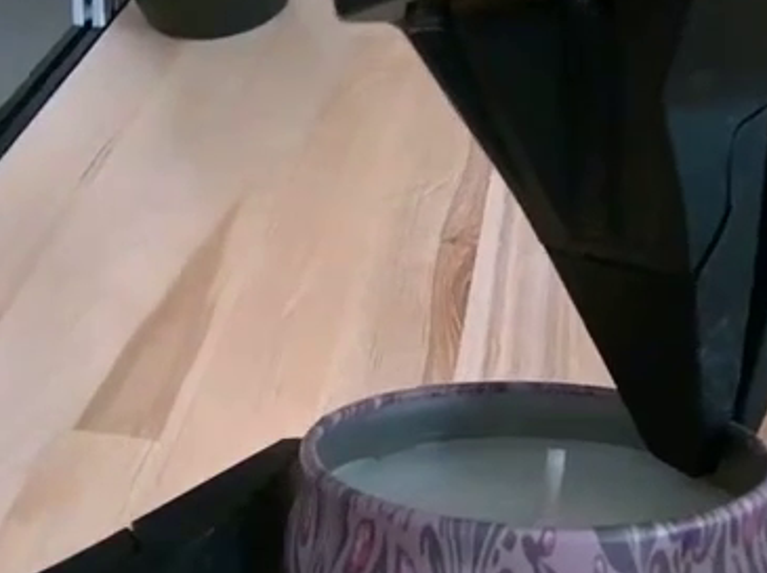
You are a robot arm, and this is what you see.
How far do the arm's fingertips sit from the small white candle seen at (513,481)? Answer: 16mm
